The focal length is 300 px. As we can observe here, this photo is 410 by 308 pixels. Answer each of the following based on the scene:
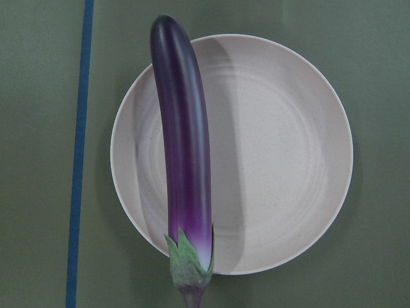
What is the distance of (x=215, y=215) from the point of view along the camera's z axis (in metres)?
0.297

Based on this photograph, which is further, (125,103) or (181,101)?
(125,103)

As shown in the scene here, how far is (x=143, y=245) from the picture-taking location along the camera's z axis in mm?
296

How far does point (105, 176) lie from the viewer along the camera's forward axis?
0.992 ft

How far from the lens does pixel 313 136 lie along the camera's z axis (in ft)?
0.995

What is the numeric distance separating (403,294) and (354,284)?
0.051 meters

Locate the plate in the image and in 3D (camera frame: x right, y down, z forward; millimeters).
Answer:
(275, 154), at (72, -1, 304)

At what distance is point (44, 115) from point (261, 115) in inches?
8.83

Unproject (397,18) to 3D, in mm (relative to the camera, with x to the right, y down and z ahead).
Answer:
(211, -151, 325)

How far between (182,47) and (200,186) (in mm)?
119

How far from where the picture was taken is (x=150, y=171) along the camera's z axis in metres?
0.298

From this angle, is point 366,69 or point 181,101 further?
point 366,69

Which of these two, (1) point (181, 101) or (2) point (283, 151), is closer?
(1) point (181, 101)

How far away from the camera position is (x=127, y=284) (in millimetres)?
292

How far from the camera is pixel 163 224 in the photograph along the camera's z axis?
28.7cm

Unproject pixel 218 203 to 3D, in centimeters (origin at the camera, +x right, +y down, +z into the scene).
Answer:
(1.3, 4.8, 29.8)

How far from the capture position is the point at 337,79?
317 mm

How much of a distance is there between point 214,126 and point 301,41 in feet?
0.436
